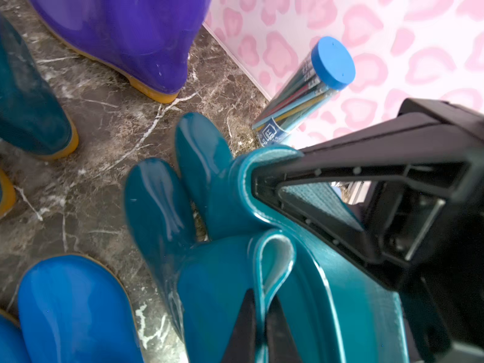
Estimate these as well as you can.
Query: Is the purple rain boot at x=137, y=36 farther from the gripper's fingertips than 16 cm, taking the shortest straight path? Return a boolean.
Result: true
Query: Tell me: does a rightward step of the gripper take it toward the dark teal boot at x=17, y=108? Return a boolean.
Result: false
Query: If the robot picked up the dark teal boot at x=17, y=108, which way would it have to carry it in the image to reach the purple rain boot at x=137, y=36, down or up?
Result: up
